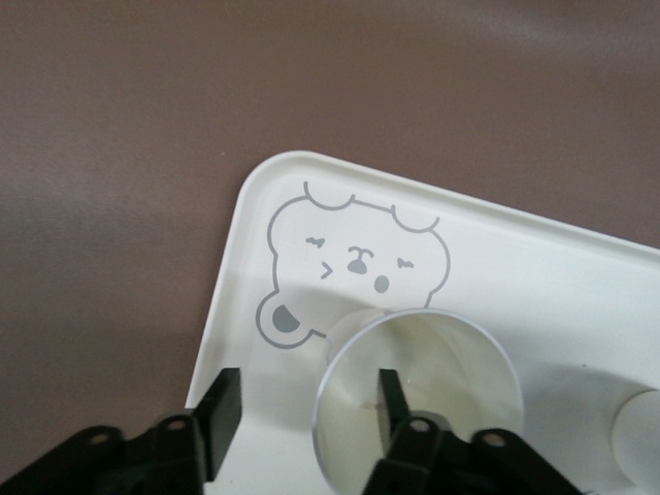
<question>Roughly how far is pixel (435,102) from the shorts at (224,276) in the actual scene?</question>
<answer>no shorts visible</answer>
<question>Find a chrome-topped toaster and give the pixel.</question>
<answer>not in the image</answer>
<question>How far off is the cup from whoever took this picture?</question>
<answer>around 20.7 cm</answer>
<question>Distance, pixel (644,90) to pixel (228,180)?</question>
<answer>around 25.6 cm</answer>
